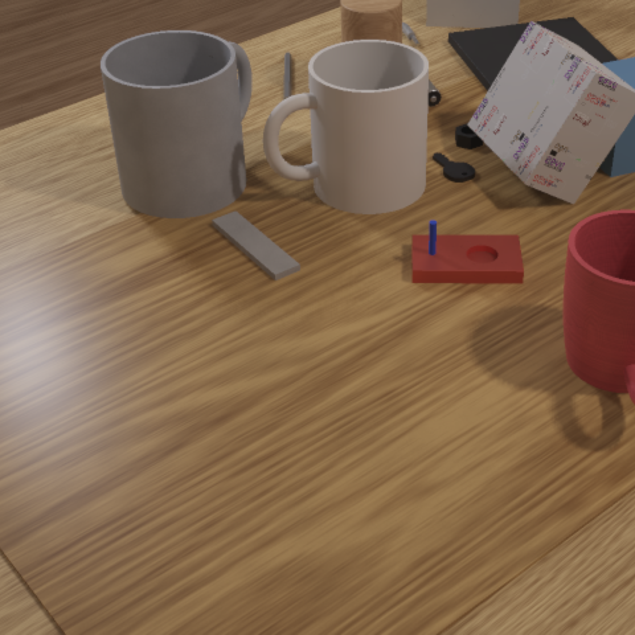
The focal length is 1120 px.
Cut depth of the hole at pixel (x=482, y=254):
0.004 meters
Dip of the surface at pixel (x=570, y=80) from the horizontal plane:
58 deg
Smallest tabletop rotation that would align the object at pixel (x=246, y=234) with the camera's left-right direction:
56 deg
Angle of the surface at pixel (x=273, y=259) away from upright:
90 deg
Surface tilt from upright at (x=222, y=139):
0 deg
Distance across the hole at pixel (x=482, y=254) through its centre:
0.020 meters
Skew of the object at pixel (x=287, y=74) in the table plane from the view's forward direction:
1 deg
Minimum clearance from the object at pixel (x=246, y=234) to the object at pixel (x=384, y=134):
0.036 meters
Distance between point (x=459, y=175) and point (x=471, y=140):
0.044 meters
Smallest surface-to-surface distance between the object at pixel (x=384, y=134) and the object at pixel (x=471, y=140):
0.043 meters
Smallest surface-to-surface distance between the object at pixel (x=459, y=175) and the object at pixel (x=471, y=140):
0.019 meters
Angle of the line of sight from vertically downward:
52 deg
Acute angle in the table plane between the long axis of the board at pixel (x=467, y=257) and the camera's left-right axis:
3 deg
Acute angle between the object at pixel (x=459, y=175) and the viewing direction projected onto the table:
28 deg
